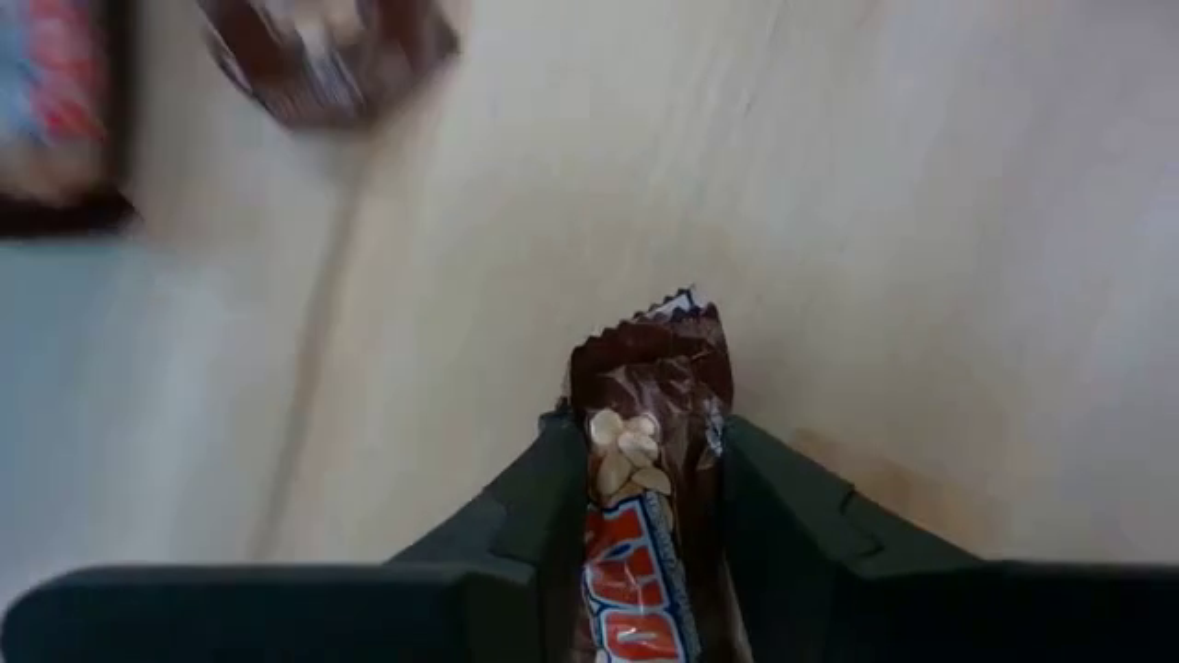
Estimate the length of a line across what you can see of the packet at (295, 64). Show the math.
True span: about 4.2 cm
Opposite edges: (218, 64), (439, 64)
Span in pixels = 439 - 218 = 221 px
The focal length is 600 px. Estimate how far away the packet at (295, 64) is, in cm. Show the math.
Distance = focal length * true span / span in pixels = 600 * 4.2 / 221 = 11.4 cm
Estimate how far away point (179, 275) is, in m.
0.136
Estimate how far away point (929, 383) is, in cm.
11.7
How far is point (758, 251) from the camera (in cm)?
12.0
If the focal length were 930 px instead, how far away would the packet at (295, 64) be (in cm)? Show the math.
Distance = focal length * true span / span in pixels = 930 * 4.2 / 221 = 17.7 cm
